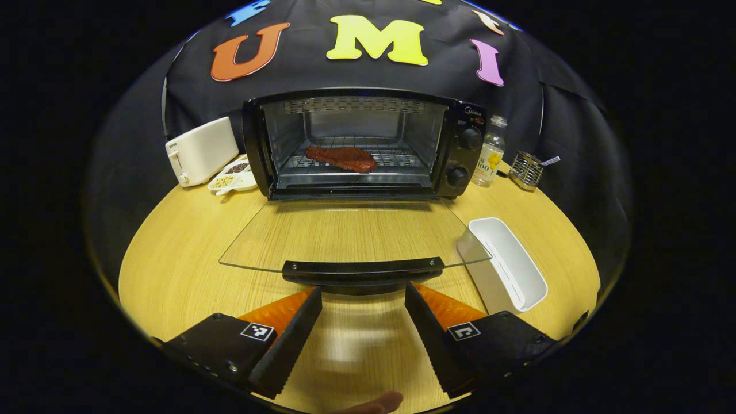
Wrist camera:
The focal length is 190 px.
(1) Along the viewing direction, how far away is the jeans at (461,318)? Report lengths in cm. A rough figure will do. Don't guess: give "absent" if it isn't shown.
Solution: absent
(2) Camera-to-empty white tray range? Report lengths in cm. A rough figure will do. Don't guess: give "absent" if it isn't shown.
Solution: 19
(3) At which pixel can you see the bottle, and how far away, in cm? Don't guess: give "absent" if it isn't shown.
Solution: (490,159), 30 centimetres
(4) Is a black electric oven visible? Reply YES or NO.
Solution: YES
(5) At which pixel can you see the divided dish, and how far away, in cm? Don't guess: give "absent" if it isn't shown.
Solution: (229,175), 32 centimetres
